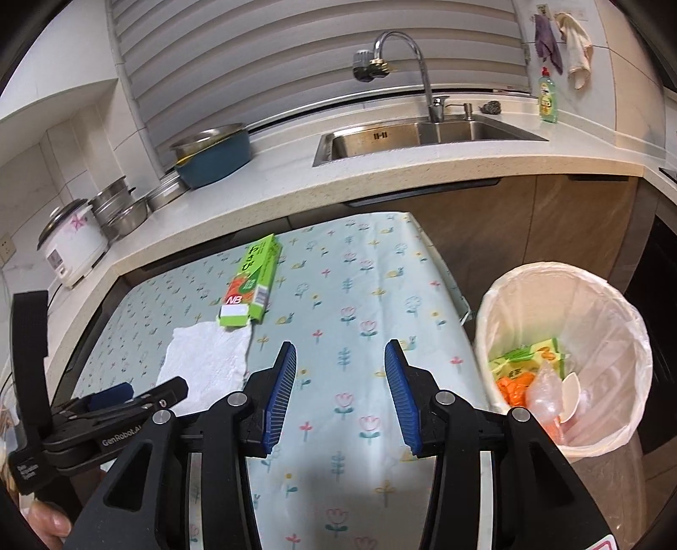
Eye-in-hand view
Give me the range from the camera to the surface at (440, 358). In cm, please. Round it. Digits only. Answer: 21
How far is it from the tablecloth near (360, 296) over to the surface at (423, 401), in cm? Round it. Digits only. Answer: 21
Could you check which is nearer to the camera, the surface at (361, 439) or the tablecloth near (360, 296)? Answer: surface at (361, 439)
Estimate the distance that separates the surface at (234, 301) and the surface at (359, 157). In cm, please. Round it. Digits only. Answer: 35
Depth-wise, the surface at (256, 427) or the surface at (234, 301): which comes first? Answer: surface at (256, 427)
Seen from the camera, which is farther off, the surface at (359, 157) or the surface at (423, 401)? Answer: surface at (359, 157)
